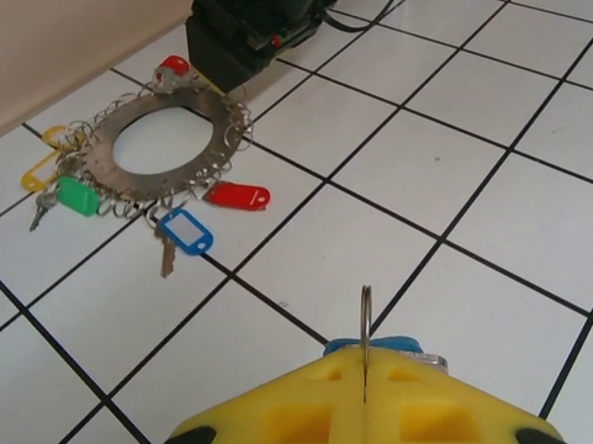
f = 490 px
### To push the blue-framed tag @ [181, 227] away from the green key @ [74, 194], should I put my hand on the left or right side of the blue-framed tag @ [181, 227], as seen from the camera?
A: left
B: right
A

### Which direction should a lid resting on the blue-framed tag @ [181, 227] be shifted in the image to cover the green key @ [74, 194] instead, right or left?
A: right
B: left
B

